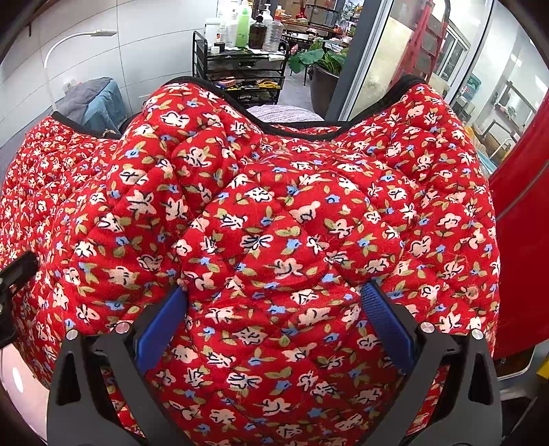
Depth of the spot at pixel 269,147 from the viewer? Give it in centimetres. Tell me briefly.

In this image, the depth of the spot at pixel 269,147 is roughly 13.9 centimetres.

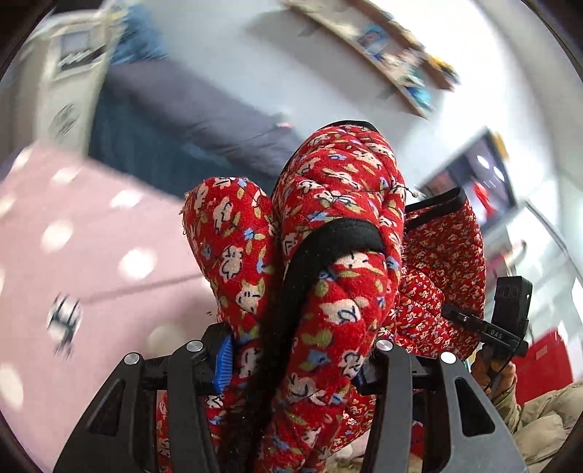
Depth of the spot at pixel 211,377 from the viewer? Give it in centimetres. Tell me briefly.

In this image, the depth of the spot at pixel 211,377 is roughly 6.3 centimetres.

